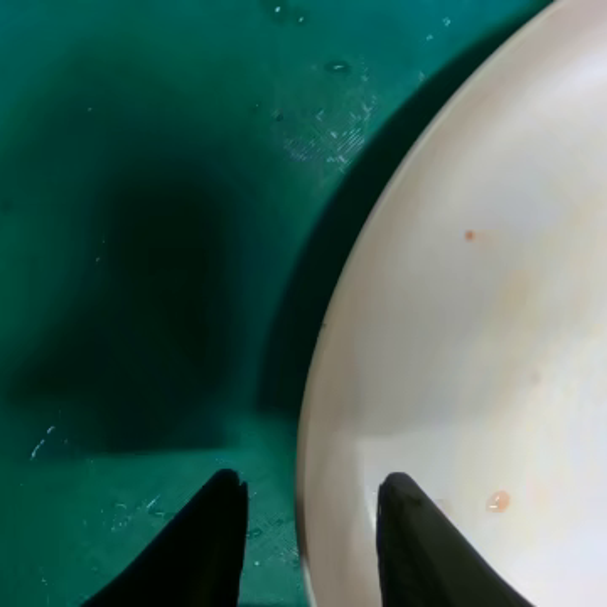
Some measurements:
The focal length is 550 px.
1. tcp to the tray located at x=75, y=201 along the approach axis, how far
23 mm.
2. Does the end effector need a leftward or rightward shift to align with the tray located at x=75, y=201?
Left.
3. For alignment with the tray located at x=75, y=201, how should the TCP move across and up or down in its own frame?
Left: 41 mm and up: 46 mm.
